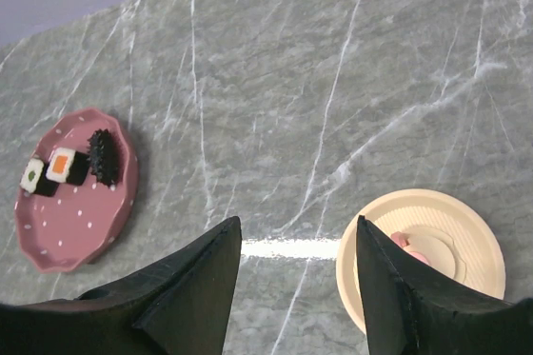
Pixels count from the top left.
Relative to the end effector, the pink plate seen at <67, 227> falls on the left.
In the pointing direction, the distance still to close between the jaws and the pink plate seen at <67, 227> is 0.15 metres.
